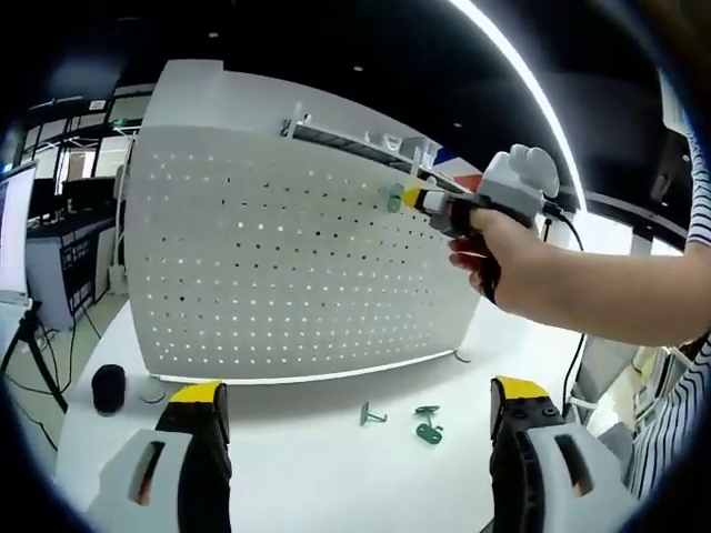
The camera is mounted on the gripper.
Between pixel <387, 203> and pixel <389, 305>, the one closer to the camera is pixel <387, 203>.
Measured from the camera, pixel <273, 396> is 13 in away.
In this photo, of pixel <500, 192> and pixel <263, 91>, the more distant one is pixel <263, 91>.
